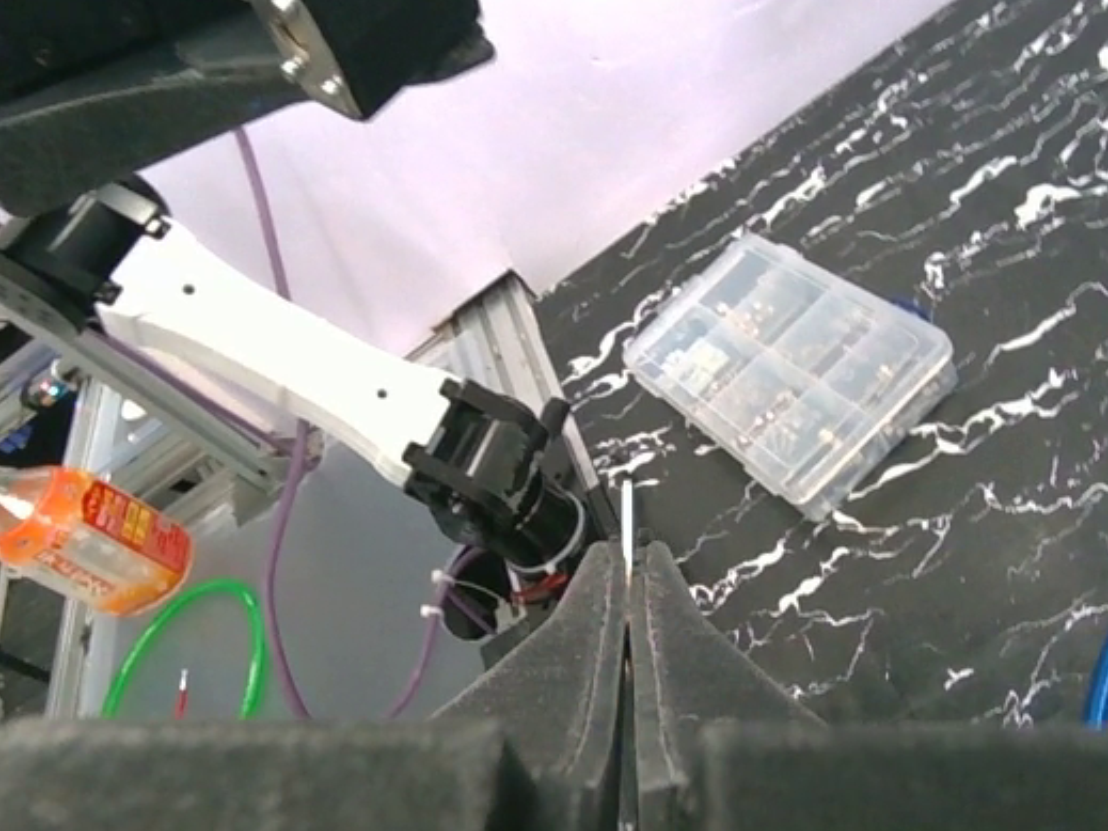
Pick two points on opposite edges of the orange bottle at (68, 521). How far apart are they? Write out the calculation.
True size ≈ 10.4 cm
Edge pixels: (41, 584), (89, 474)
Size in pixels = √((89 - 41)² + (584 - 474)²) = 120 px
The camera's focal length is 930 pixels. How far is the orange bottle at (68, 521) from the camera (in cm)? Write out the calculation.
Distance from the camera = focal length × true size / size in pixels = 930 × 10.4 / 120 = 80.6 cm
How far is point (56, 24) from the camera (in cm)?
19.1
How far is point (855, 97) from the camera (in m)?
0.777
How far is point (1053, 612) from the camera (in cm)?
46.2
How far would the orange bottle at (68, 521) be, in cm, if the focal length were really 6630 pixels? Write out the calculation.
Distance from the camera = focal length × true size / size in pixels = 6630 × 10.4 / 120 = 574.6 cm
